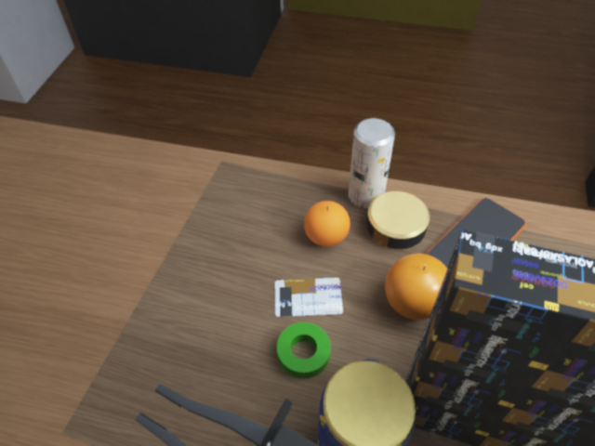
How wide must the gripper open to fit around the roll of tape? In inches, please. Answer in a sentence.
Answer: That'd be about 2.5 inches.
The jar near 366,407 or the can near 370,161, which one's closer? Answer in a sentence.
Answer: The jar is in front.
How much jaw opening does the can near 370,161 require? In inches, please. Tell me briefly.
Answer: Just about 2.0 inches.
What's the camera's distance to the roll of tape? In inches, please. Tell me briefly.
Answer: Depth: 24.2 inches.
